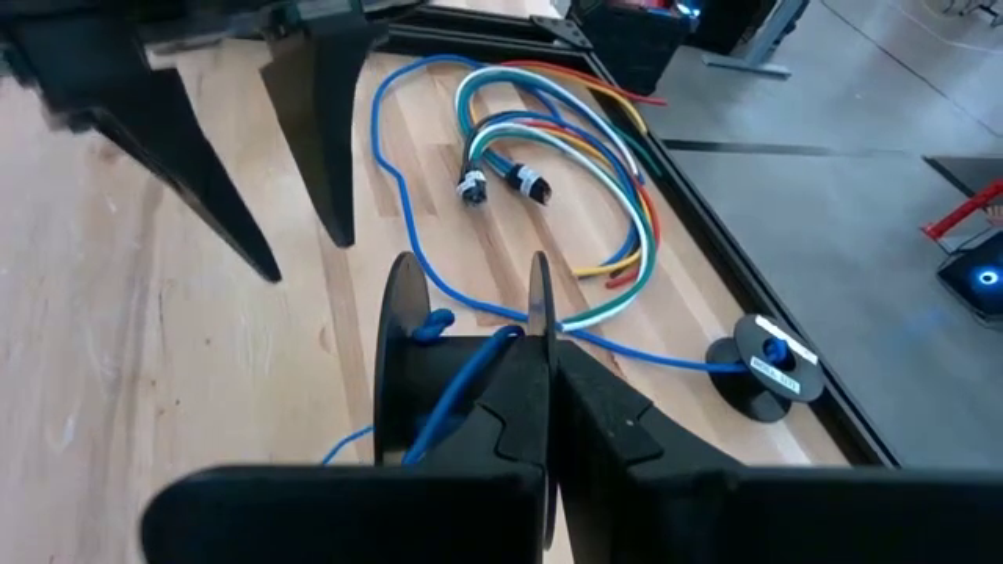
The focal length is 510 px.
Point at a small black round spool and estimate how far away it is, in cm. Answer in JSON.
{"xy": [760, 390], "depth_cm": 34.4}
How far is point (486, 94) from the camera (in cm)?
49.5
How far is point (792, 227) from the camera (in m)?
2.04
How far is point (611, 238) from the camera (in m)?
0.42
